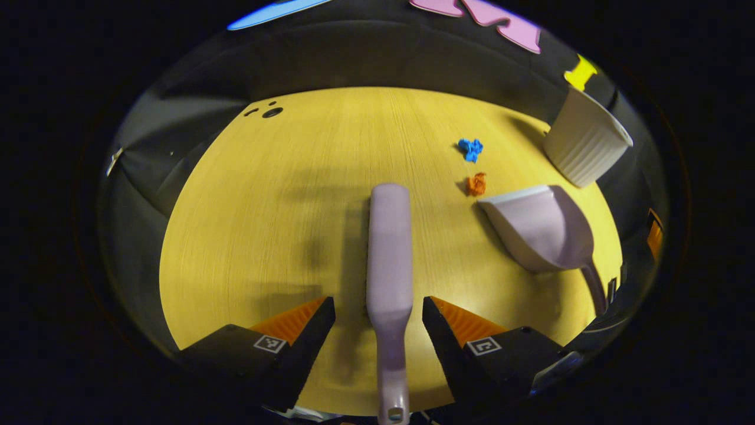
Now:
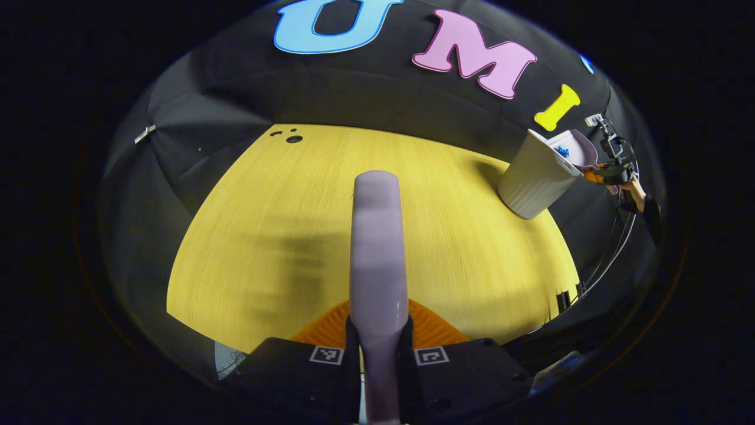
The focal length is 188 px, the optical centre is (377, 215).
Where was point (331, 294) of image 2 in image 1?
hidden
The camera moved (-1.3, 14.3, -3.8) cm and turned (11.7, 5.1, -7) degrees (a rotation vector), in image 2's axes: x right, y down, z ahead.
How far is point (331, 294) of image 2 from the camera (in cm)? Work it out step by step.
In image 1: hidden, so can't triangulate
Depth by eye ≈ 24.4 cm
